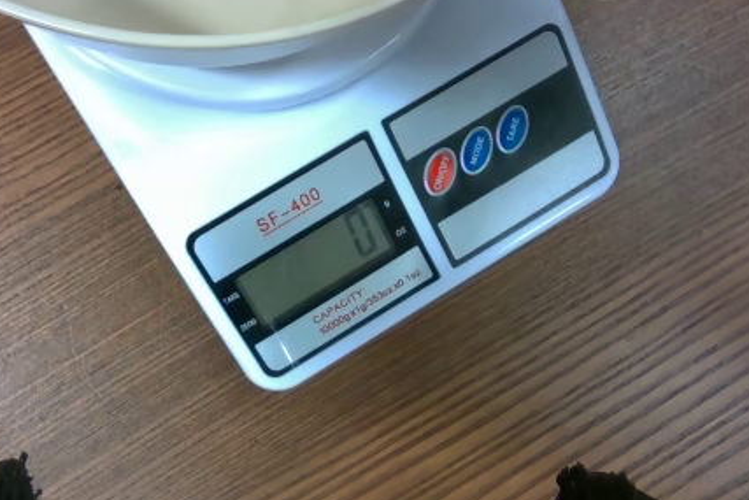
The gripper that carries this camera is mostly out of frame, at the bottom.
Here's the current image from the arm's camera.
<question>To point directly at the scale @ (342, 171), which way does the arm need to shift in the wrist camera view, upward or downward?</question>
<answer>up</answer>
<question>Moving forward 6 cm along where it's aimed, does the hand stay short of the red button?</question>
<answer>Yes.</answer>
<question>Need depth of the display from the camera. I need it in cm. Digits only.</question>
<answer>18.7</answer>
<question>how far is the scale in front of gripper along the direction its pointing
I need it in cm. Digits only.</question>
<answer>10.9</answer>
<question>How should I move, left or right, to get my gripper in line with the red button?</question>
<answer>right</answer>
<question>Is the display right of the gripper or left of it?</question>
<answer>right</answer>
<question>How far laterally do the gripper fingers have to travel to be aligned with the scale (cm)?</question>
<answer>right 1.0</answer>
